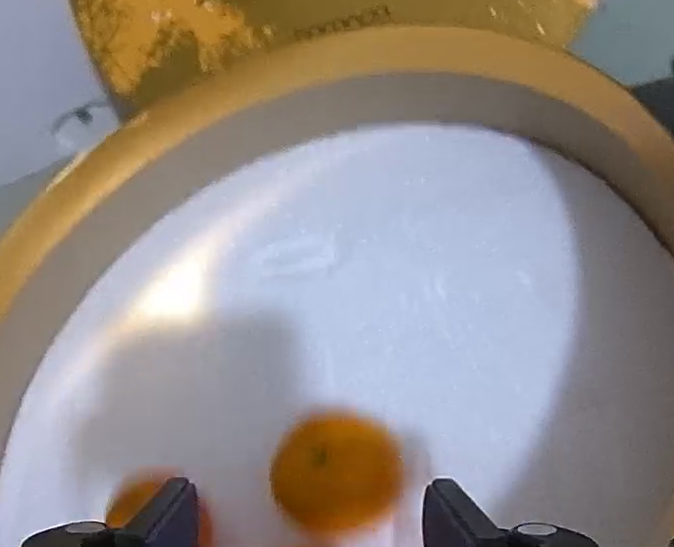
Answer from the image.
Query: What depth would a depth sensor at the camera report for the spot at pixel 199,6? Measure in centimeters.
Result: 44.6 cm.
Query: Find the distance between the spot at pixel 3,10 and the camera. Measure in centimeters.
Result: 44.8 cm.
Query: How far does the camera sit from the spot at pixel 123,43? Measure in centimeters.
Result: 47.2 cm.
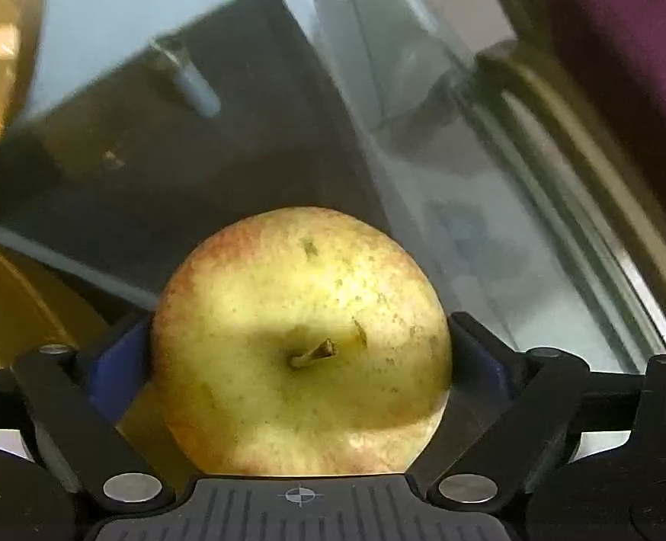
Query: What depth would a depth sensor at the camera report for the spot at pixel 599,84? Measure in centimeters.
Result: 21.5 cm.
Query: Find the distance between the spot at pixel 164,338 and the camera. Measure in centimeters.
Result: 12.0 cm.
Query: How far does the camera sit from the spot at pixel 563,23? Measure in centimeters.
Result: 22.5 cm.
